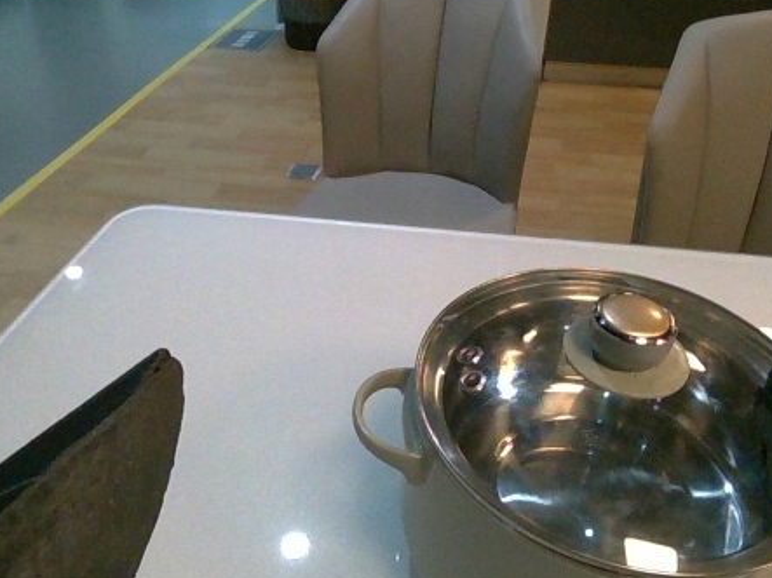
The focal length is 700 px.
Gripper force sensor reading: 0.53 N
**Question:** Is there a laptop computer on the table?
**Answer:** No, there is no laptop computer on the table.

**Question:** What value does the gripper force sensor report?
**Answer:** 0.53 N

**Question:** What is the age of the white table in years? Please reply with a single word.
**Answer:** Unknown

**Question:** What horizontal-and-vertical displacement aligns the gripper with the pot seen at (492, 556)?
**Answer:** right: 3.4 cm, then down: 23.5 cm

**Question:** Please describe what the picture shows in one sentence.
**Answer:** A light-coloured cooking pot with a transparent lid stands on a glossy white table, with upholstered chairs and a wood-patterned floor behind it and a dark gripper finger at the lower left.

**Question:** The pot seen at (492, 556): still ahead of the fingertips after they advance 9 cm in the direction they face?
**Answer:** yes

